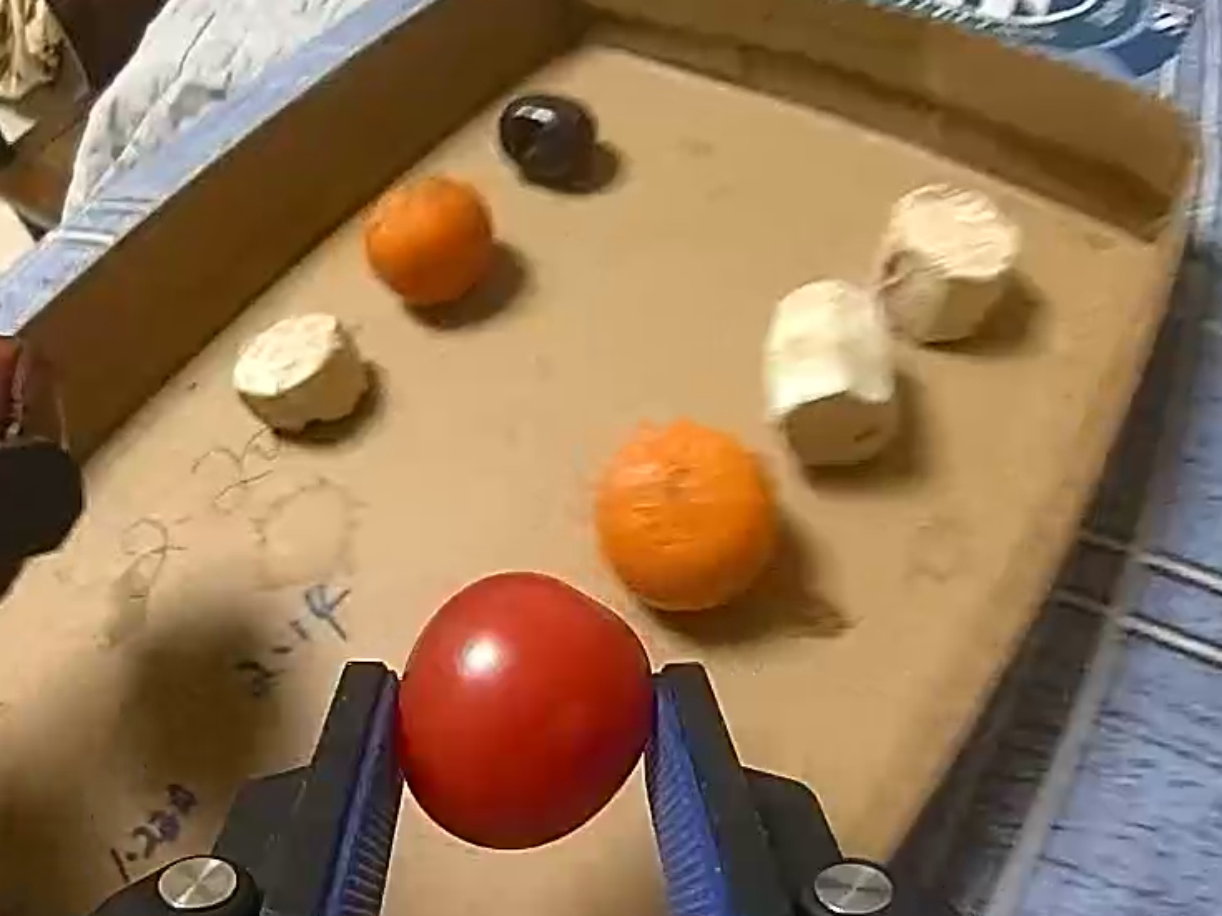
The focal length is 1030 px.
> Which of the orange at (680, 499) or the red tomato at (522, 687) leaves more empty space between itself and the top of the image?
The red tomato.
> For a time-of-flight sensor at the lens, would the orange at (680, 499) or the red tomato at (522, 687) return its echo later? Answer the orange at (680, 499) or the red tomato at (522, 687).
The orange.
